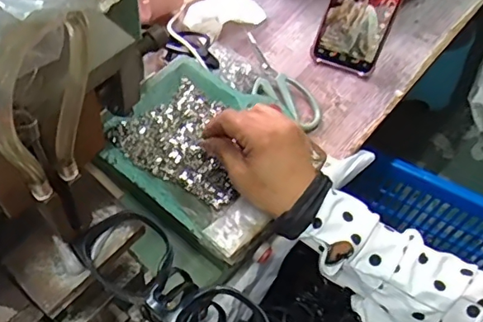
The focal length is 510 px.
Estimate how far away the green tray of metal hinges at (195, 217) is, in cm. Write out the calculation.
Edges: (108, 120), (251, 245)
Real span: about 18.3 cm
Span in pixels = sqrt((251 - 108)^2 + (245 - 120)^2) = 190 px
Distance from the camera = focal length * real span / span in pixels = 510 * 18.3 / 190 = 49.1 cm
